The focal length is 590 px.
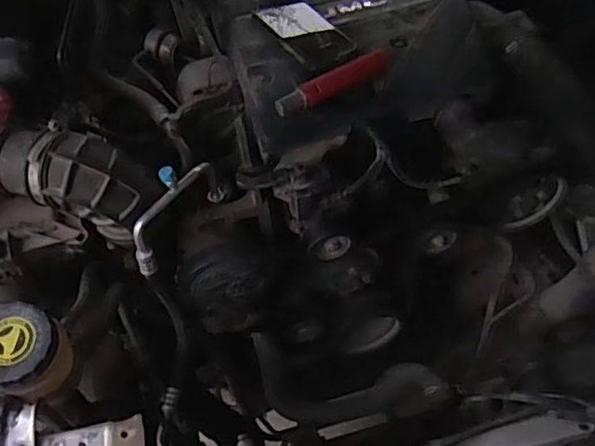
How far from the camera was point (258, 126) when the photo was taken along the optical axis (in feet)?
2.476

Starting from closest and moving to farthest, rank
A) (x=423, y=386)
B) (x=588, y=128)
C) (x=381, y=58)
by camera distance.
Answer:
(x=381, y=58) → (x=588, y=128) → (x=423, y=386)

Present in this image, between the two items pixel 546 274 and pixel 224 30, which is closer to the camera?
pixel 224 30

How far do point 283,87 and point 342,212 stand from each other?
18.5cm

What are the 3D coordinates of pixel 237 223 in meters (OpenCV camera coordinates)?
(-0.085, 0.001, 0.823)

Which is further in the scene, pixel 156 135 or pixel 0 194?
pixel 156 135

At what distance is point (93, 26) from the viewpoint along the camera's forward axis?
3.187 feet

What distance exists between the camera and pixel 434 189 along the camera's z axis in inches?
34.28

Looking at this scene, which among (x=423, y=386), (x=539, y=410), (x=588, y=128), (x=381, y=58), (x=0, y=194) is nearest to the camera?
(x=0, y=194)

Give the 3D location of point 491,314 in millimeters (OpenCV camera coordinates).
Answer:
(401, 191, 1237)

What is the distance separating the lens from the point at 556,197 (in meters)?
0.911

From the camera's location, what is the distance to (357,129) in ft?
2.475

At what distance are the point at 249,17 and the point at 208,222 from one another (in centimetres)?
29.7

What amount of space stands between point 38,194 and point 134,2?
1.646ft

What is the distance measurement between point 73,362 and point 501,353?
86.2cm

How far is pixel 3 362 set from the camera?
593mm

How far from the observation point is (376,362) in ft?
3.882

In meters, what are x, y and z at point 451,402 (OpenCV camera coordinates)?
(0.289, 0.337, 1.118)

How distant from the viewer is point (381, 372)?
46.52 inches

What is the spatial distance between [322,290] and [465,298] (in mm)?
503

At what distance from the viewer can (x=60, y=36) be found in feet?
3.181

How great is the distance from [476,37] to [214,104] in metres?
0.375

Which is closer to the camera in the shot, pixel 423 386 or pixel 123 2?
pixel 123 2
